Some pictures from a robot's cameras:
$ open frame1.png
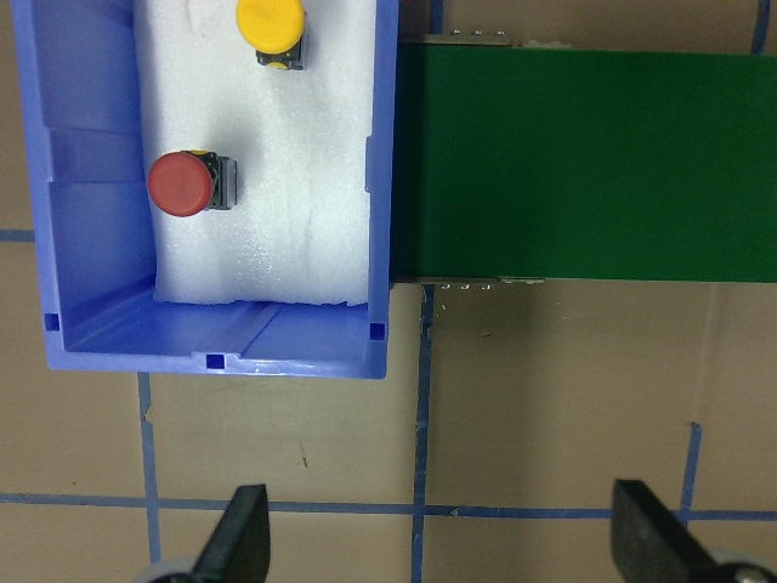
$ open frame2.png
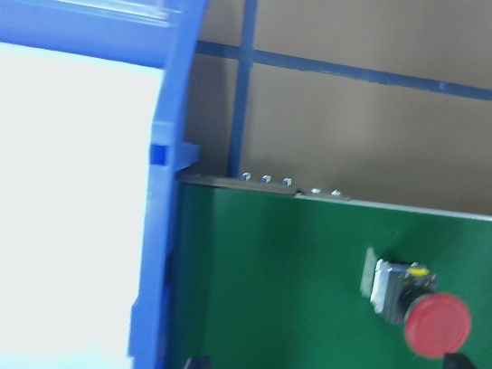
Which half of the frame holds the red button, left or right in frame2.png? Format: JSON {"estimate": "right"}
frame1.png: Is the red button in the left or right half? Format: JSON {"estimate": "left"}
